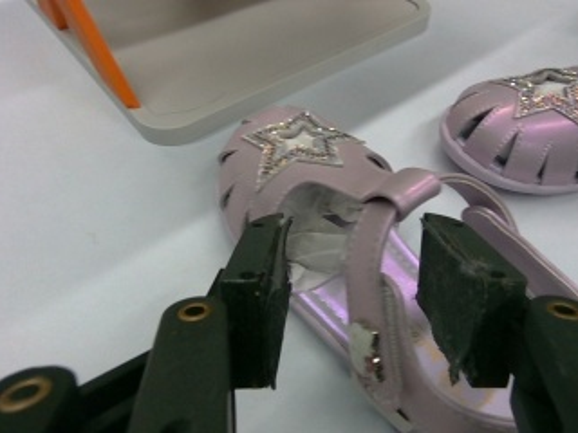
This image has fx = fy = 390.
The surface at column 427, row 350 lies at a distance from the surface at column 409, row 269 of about 3.8 cm.
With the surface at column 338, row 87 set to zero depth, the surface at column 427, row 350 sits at -11.0 cm.
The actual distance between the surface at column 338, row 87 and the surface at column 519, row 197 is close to 13.0 cm.
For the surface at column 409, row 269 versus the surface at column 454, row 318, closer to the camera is the surface at column 454, row 318.
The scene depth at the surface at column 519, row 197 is 19.8 cm.
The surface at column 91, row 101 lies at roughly 25.0 cm from the camera.
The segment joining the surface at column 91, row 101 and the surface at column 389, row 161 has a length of 18.5 cm.
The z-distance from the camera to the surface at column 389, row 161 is 21.5 cm.
